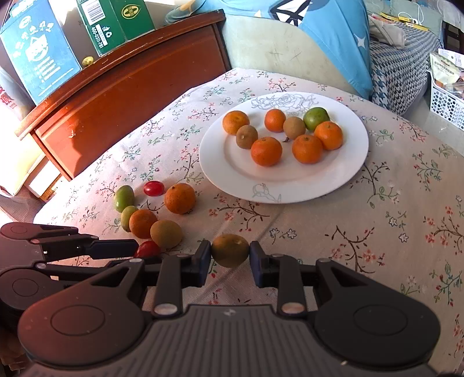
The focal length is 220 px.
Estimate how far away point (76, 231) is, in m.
0.172
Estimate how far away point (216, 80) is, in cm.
42.9
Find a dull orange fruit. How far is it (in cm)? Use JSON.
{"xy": [230, 250], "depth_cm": 13.2}
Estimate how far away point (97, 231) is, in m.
0.246
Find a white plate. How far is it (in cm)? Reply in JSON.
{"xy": [232, 168], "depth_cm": 23.7}
